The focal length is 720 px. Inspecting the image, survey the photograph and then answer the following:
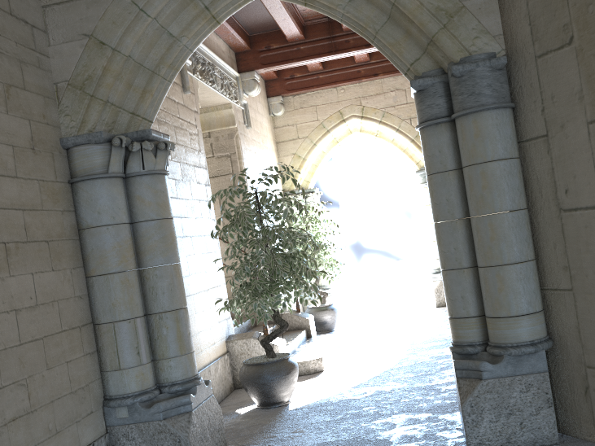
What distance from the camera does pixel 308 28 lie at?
7580 millimetres

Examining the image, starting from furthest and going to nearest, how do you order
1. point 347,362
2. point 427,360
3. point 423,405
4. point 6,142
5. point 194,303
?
point 347,362
point 427,360
point 194,303
point 423,405
point 6,142

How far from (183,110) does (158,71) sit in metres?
1.96

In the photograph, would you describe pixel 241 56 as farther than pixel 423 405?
Yes

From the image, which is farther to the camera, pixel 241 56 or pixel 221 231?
pixel 241 56

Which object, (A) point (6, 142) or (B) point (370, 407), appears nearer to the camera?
(A) point (6, 142)

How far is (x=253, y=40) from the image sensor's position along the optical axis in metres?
7.68

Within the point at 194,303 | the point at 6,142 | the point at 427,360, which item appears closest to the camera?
the point at 6,142

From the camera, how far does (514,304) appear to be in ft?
10.4

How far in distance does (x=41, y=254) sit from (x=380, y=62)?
6501mm

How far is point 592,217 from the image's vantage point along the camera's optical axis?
9.56ft

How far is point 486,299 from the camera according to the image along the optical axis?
3253 mm

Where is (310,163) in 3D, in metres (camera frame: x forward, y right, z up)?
(9.31, 0.17, 0.76)

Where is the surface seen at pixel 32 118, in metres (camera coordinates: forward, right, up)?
(3.29, -1.19, 0.47)

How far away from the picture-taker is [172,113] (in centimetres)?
530

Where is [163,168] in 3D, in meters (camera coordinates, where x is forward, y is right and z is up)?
(3.70, -0.68, 0.27)

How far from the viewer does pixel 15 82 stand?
3.20 m

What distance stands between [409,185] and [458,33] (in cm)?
769

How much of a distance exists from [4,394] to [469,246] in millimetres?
2076

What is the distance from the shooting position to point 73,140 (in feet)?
11.5

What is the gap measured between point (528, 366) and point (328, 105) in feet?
21.1

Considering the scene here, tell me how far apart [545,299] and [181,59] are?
2.12 metres

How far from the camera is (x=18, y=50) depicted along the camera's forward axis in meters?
3.27
